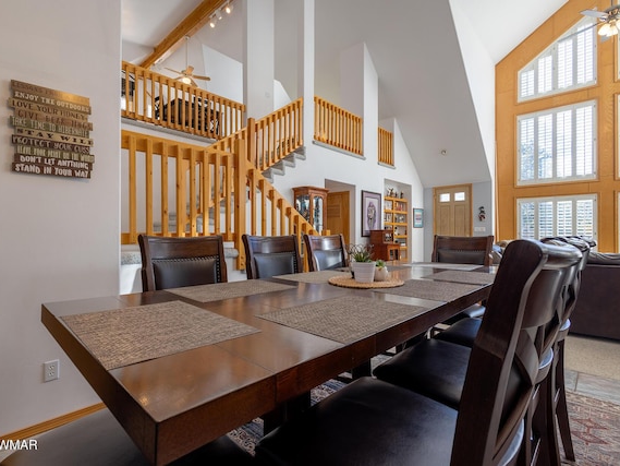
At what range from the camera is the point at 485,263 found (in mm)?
2627

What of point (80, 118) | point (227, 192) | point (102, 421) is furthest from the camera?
point (227, 192)

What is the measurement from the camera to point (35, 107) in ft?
5.45

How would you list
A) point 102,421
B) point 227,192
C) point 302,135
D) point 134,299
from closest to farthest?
point 102,421 → point 134,299 → point 227,192 → point 302,135

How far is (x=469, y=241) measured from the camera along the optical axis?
9.20ft

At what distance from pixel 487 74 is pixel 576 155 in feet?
8.80

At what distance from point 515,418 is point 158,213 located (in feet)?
17.1

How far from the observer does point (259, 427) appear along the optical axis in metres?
1.77

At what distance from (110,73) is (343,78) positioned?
578 cm

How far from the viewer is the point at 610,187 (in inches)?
278

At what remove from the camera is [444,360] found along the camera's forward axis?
127 centimetres

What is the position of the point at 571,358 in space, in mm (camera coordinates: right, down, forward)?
(2163, 1040, 2788)

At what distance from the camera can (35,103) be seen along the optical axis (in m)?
1.66

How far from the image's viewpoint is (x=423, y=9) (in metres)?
5.70

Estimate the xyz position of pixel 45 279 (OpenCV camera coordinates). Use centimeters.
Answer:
(-143, 25, 170)

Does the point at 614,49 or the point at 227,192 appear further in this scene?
the point at 614,49

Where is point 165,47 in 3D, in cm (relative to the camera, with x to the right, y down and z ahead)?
(-325, -414, 718)

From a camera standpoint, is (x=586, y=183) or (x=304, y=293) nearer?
(x=304, y=293)

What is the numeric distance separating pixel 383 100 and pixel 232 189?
5.71 meters

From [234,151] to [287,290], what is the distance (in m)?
1.90

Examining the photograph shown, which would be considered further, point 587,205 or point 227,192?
point 587,205

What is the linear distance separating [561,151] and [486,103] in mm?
2012

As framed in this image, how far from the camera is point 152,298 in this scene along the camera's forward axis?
3.93 feet
